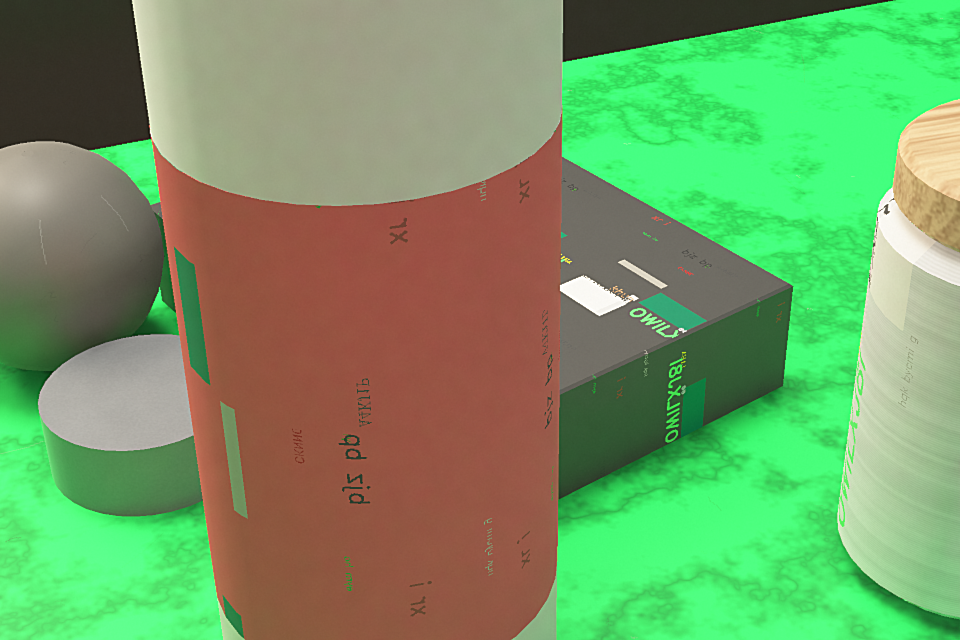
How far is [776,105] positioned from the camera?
643 millimetres

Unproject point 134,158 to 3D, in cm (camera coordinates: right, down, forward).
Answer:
(-13.2, -6.2, 61.4)

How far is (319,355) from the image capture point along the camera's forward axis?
28.4cm

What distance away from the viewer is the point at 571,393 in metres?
0.420

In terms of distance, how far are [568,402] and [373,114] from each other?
0.577 feet

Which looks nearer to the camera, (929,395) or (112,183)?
(929,395)

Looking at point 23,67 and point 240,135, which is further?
point 23,67

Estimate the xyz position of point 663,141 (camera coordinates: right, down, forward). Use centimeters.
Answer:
(7.0, -6.9, 61.8)

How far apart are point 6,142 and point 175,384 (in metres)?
0.363

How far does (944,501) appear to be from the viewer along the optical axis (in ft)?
1.222

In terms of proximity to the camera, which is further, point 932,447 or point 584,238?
point 584,238

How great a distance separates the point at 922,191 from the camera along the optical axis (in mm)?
347

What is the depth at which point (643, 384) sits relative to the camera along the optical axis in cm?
43.7

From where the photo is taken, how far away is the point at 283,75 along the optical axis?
25.5 centimetres

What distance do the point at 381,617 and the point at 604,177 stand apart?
1.002 feet

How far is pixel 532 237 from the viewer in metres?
0.290

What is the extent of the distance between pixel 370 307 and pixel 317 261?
13 millimetres
